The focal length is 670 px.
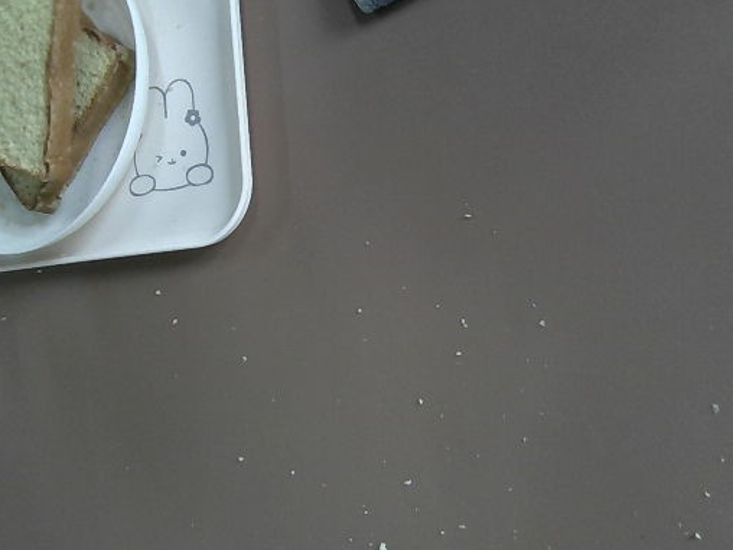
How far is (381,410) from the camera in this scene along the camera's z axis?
33.6cm

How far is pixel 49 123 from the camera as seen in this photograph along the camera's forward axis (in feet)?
1.20

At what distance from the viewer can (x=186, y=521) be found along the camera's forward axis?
0.38m

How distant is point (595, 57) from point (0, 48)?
1.028 feet

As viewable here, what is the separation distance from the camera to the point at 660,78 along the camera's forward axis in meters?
0.28

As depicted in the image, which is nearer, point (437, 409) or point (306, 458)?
point (437, 409)

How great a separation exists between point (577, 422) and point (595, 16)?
0.591 feet

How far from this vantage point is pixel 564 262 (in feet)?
0.99

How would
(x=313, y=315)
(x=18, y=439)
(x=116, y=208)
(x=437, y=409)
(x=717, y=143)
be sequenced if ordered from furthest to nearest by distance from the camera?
(x=18, y=439) > (x=116, y=208) > (x=313, y=315) > (x=437, y=409) > (x=717, y=143)

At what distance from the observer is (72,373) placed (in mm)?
417

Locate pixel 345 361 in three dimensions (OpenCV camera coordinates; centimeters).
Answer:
(-1.1, 4.4, 34.4)

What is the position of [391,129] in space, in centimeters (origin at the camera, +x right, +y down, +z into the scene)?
(1.3, -7.3, 33.3)

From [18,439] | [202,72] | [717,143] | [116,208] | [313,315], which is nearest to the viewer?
[717,143]

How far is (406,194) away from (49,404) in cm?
27.1

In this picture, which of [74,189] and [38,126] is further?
[74,189]

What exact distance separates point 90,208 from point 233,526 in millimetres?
195

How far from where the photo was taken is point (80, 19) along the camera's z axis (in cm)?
36.5

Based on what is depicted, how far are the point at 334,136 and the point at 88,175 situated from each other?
170mm

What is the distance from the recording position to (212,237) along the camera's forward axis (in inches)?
14.25

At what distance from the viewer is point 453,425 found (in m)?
0.32

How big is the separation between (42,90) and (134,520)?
254 mm

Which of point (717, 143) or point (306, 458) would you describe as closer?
point (717, 143)

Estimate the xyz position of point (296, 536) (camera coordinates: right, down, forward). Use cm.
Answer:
(-3.7, 13.8, 35.5)
